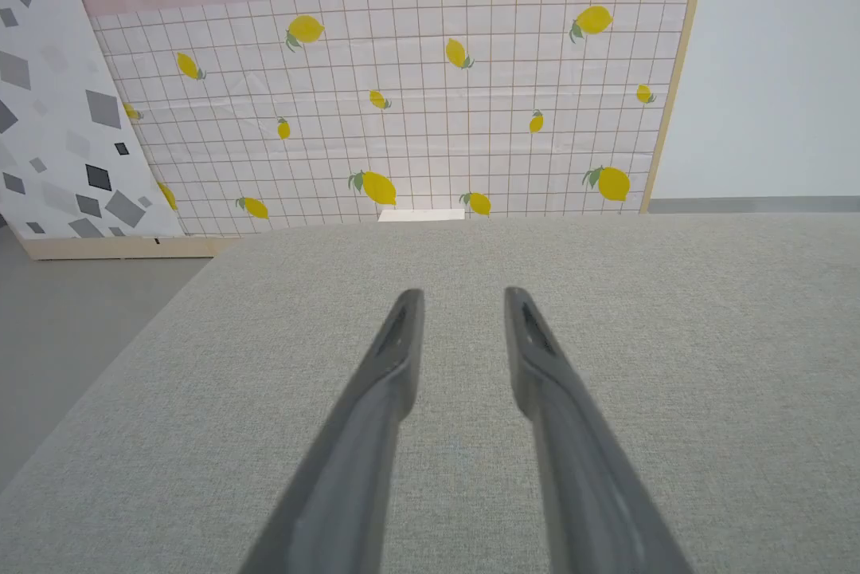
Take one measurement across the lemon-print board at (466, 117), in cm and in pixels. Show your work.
Real size ~ 123.0 cm
Opposite edges: (128, 117), (662, 117)
Apparent size = 662 - 128 = 534 px
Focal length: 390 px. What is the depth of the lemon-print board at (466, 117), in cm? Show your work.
Distance = focal length * real size / apparent size = 390 * 123.0 / 534 = 89.8 cm
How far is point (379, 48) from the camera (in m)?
0.80
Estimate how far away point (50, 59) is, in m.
0.80
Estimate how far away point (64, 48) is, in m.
0.79
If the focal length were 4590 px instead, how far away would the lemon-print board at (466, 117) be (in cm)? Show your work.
Distance = focal length * real size / apparent size = 4590 * 123.0 / 534 = 1057.2 cm
